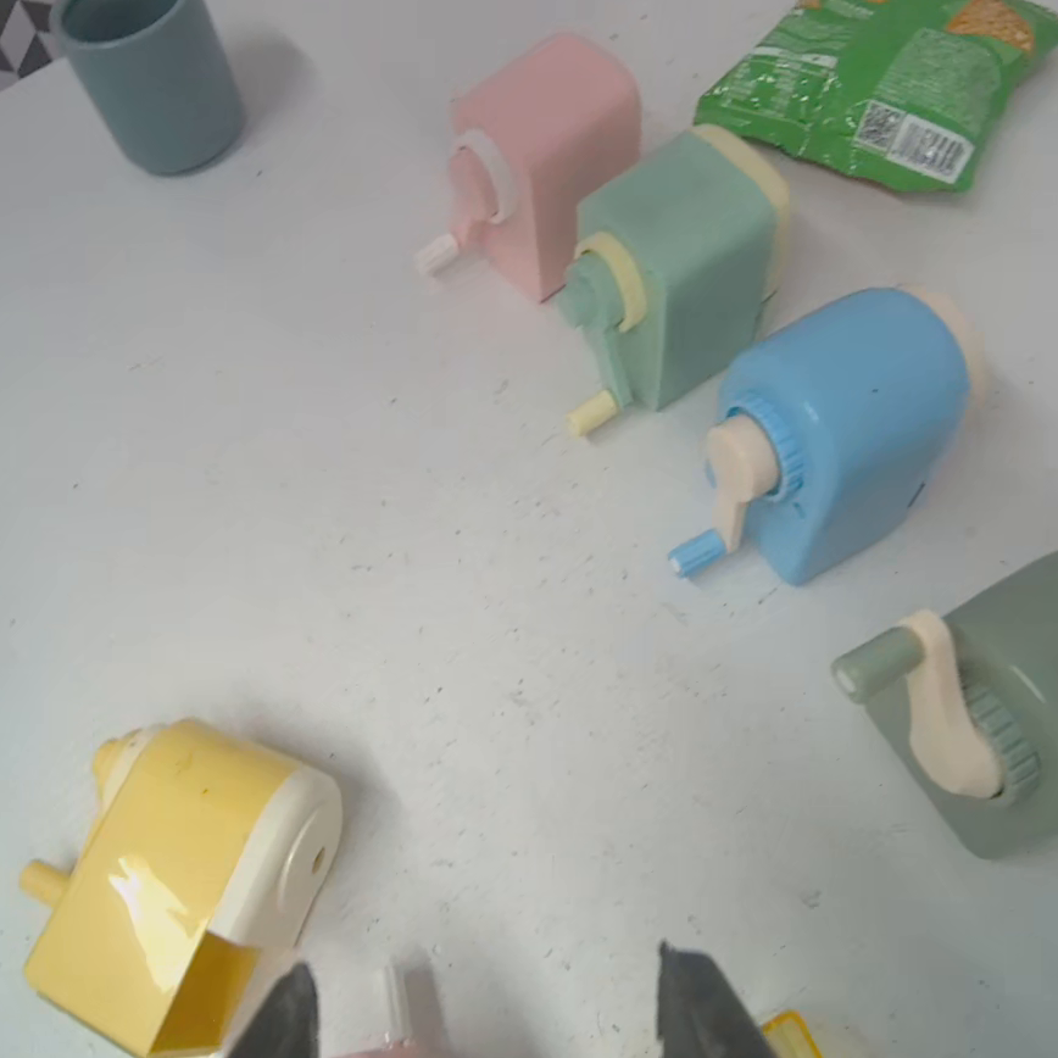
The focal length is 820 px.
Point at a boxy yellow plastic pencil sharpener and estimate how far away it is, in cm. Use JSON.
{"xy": [184, 879], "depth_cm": 24.2}
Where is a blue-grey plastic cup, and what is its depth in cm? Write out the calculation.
Location: (146, 68)
Endpoints: (86, 91), (221, 41)
Size in the image = sqrt((221 - 86)^2 + (91 - 41)^2) = 144 px
Physical size: about 7.3 cm
Depth = focal length * physical size / size in the image = 820 * 7.3 / 144 = 41.6 cm
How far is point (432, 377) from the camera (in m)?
0.367
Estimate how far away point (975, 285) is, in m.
0.355
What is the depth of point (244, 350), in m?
0.389
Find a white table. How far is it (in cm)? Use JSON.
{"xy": [478, 525], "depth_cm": 33.1}
